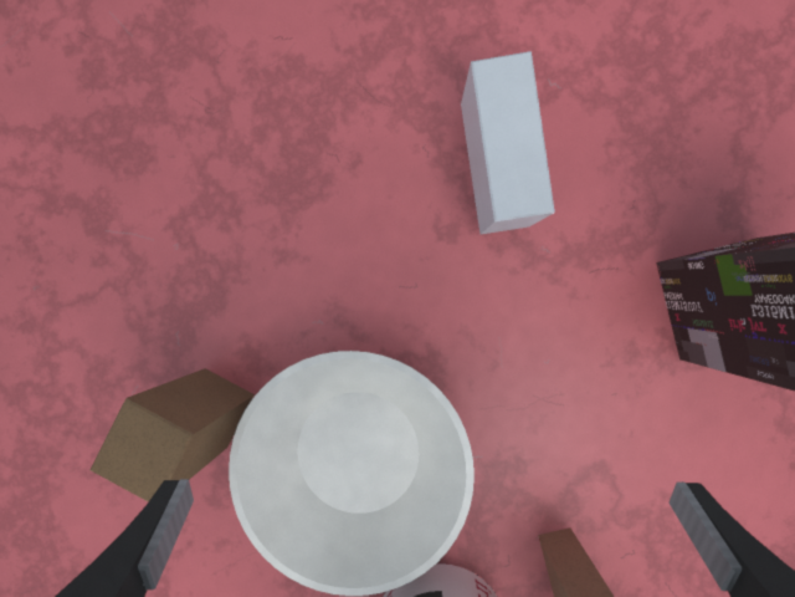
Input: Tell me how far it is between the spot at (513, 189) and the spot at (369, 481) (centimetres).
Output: 15.8
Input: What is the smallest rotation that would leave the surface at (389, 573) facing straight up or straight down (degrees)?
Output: 55
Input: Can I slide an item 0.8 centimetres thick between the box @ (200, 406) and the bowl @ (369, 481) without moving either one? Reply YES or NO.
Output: NO
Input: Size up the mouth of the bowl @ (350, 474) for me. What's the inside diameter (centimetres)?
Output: 10.4
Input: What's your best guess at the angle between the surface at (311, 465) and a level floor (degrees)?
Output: 0
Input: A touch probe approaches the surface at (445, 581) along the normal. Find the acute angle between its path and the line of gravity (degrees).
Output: 90
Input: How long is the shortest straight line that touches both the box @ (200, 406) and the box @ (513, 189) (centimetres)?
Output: 14.1
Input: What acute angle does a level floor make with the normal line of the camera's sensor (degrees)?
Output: 87
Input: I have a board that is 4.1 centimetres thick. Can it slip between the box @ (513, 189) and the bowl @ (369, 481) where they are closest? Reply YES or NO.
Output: YES
